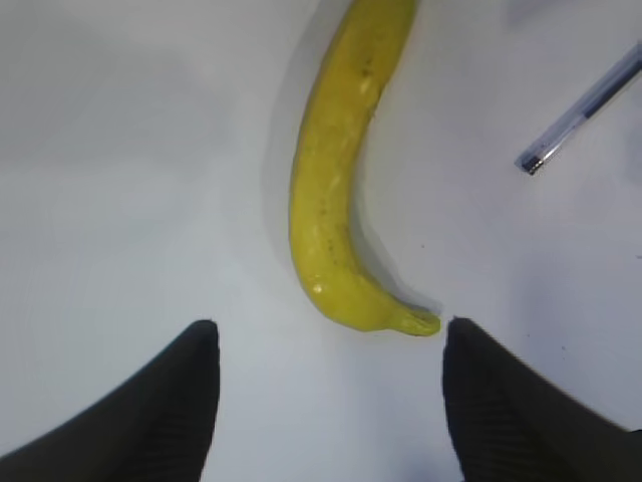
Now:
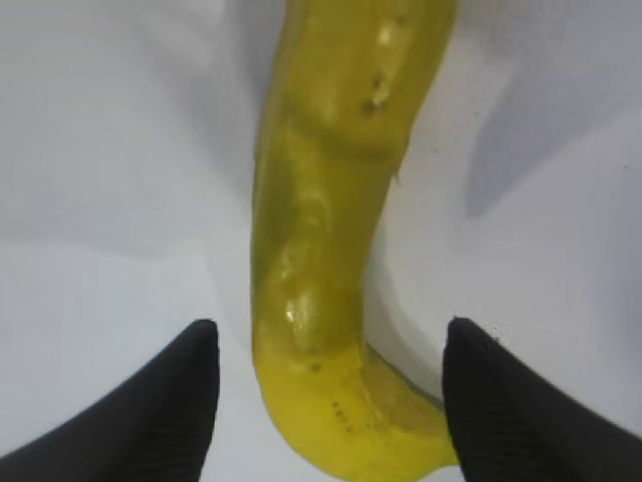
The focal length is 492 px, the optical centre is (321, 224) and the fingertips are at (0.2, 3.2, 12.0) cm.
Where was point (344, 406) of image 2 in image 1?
[334, 244]
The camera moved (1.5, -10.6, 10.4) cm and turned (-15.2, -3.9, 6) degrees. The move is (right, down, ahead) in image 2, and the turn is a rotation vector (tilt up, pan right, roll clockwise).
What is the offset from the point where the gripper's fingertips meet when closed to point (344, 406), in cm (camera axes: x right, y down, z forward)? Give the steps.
Same point in image 1: (334, 244)
Lens distortion: small
With the camera's turn undone = (334, 244) rotated by (15.2, 3.9, -6) degrees = (364, 108)
Shift in y = 108 - 406 = -298 px
Pixels from centre = 108 - 224 = -116 px
Depth = (focal length · move down - pixels from centre · move ahead) / shift = (492 · (-10.6) - (-116) · 10.4) / (-298) = (-5215.2 - (-1206.4)) / (-298) = -4008.8 / (-298) = 13.5 cm
Right of the camera = (x - centre x) · depth / focal length = (344 - 321) · 13.5 / 492 = 0.6 cm
Down from the camera = (y - centre y) · depth / focal length = (406 - 224) · 13.5 / 492 = 5.0 cm
Offset = (right, down, depth) - fingertips = (0.6, 5.0, 13.5) - (0.2, 3.2, 12.0) = (0.4, 1.8, 1.5) cm
Between the fingers? no
